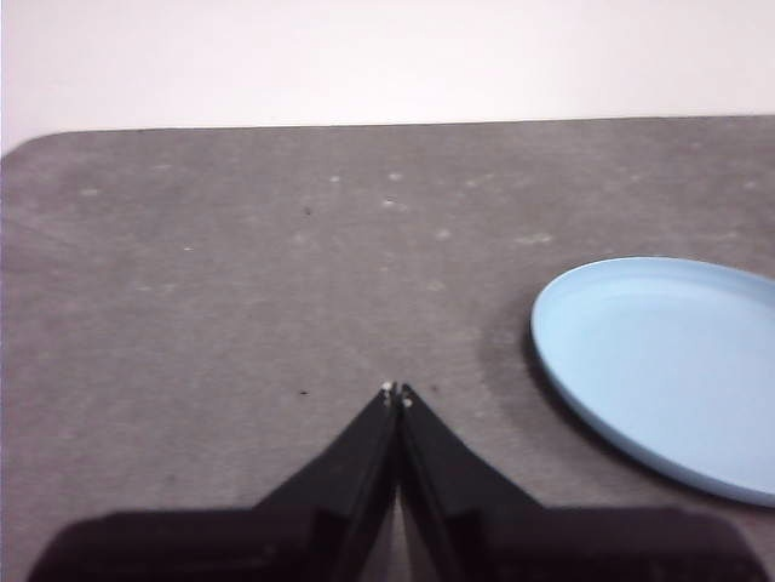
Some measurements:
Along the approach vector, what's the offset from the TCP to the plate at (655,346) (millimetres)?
191 mm
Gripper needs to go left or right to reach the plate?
Right
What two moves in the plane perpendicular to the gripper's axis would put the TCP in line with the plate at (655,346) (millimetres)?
159 mm to the right, then 78 mm down
